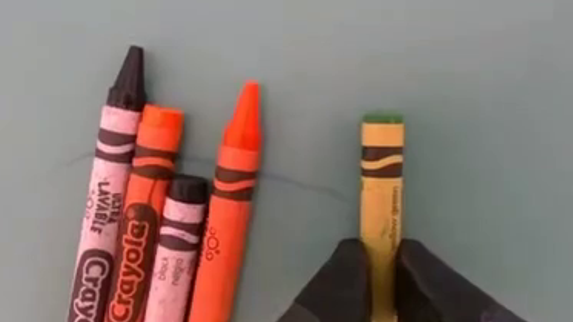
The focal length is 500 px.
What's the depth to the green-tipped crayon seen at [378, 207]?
The depth is 9.4 cm.
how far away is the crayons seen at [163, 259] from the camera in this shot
It's roughly 9.8 cm from the lens.
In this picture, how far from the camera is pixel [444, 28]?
Roughly 8.8 cm.
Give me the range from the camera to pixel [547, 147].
8.8 cm.
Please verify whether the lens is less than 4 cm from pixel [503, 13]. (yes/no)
No.
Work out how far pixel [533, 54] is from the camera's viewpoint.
Close to 8.6 cm.
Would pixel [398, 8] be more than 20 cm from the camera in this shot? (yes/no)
No.
